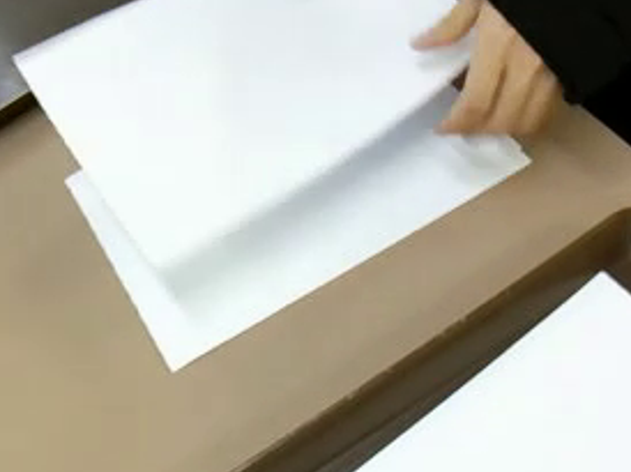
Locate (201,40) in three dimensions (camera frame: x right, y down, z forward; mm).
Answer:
(-82, -148, 609)

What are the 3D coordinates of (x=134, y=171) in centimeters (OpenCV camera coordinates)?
(-12.0, -4.5, 54.9)

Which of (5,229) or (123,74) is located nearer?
(123,74)

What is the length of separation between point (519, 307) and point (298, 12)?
0.277 meters

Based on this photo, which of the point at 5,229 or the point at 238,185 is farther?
the point at 5,229

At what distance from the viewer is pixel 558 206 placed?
56.8 cm

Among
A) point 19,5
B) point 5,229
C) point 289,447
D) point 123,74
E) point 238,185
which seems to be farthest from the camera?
point 19,5

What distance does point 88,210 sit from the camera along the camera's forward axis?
2.093 ft

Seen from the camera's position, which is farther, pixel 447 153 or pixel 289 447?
pixel 447 153

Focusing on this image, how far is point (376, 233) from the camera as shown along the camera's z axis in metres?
0.579

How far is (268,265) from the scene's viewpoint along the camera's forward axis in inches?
22.72

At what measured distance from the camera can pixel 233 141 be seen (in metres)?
0.556

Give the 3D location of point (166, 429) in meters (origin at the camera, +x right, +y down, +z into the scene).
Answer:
(-0.094, 0.123, 0.517)

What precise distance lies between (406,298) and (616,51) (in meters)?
0.213

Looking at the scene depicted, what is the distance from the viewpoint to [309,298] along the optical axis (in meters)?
0.557

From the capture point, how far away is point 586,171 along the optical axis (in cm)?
58.2

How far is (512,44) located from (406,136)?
0.431 feet

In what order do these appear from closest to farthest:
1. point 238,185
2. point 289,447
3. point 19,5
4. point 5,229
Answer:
point 289,447 < point 238,185 < point 5,229 < point 19,5

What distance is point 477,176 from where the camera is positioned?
1.950ft

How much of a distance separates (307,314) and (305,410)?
70 mm

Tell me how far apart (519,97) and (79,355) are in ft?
1.130

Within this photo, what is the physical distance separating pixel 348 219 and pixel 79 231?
8.21 inches

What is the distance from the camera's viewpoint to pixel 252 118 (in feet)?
1.857
